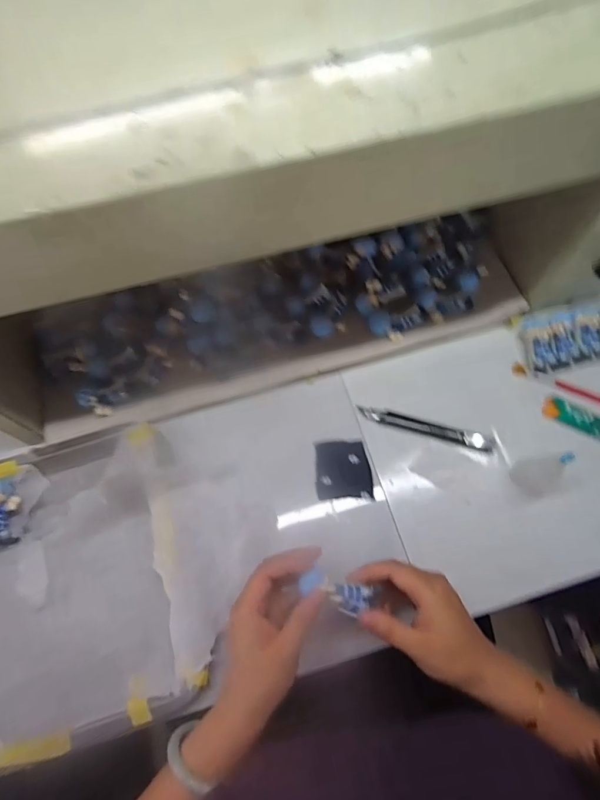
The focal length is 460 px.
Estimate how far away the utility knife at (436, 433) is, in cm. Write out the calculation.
Edges: (359, 412), (497, 445)
Physical span across the view: about 15.2 cm
Apparent span = sqrt((497 - 359)^2 + (445 - 412)^2) = 142 px
Depth = focal length * physical span / apparent span = 460 * 15.2 / 142 = 49.2 cm
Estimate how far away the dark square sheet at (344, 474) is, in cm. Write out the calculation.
Edges: (344, 440), (344, 498)
Physical span across the view: about 6.1 cm
Apparent span = 498 - 440 = 58 px
Depth = focal length * physical span / apparent span = 460 * 6.1 / 58 = 48.4 cm
